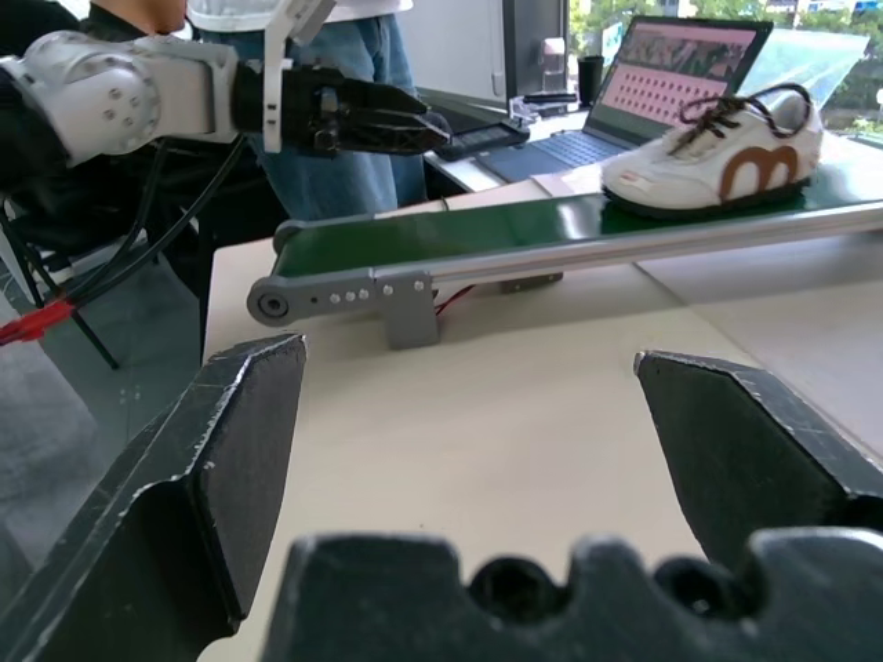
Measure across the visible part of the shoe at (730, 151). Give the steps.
Actual span ≈ 14.6 cm
Edge pixels: (602, 178), (822, 132)
Span in pixels = sqrt((822 - 602)^2 + (178 - 132)^2) = 225 px
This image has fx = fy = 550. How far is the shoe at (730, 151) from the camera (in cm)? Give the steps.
Depth = focal length * actual span / span in pixels = 550 * 14.6 / 225 = 35.7 cm
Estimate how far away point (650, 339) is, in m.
0.394
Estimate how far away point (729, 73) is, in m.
0.744
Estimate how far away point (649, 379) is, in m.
0.102
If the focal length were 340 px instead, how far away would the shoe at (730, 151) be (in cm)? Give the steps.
Depth = focal length * actual span / span in pixels = 340 * 14.6 / 225 = 22.1 cm
